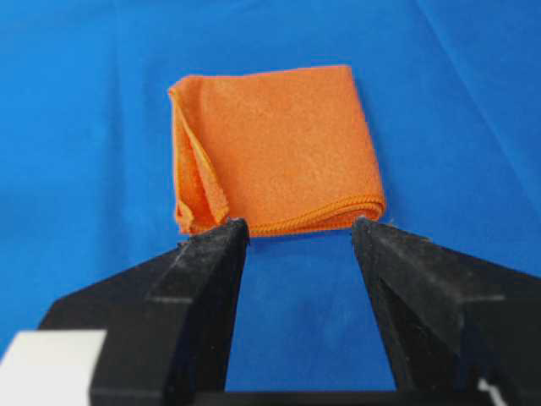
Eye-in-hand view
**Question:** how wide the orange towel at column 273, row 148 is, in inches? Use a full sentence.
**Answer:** For the orange towel at column 273, row 148, the width is 5.5 inches.

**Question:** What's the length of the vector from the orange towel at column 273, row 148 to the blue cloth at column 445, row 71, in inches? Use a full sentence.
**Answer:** In the real scene, the orange towel at column 273, row 148 and the blue cloth at column 445, row 71 are separated by 6.4 inches, point to point.

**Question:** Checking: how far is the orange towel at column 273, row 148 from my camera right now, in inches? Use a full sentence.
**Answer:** The orange towel at column 273, row 148 has a depth from the camera of 15.9 inches.

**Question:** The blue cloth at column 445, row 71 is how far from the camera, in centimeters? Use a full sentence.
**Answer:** From the lens, the blue cloth at column 445, row 71 is about 44.8 centimeters away.

